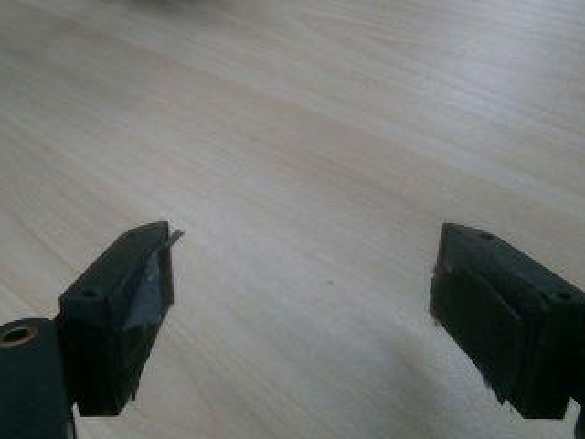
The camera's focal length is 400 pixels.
> How far do you reckon pixel x=532, y=253 is from pixel x=152, y=277?
(1) 59 mm (2) 127 mm (3) 40 mm (4) 87 mm
(2) 127 mm
> From where this photo was taken, how far away is pixel x=165, y=337?
(1) 223 mm (2) 134 mm (3) 371 mm
(2) 134 mm
> Guess how far pixel x=490, y=182 is from the lens.
(1) 159 mm (2) 238 mm
(1) 159 mm
> Please estimate how far pixel x=165, y=337 lies from pixel x=233, y=213.
(1) 54 mm (2) 12 mm (3) 25 mm
(1) 54 mm
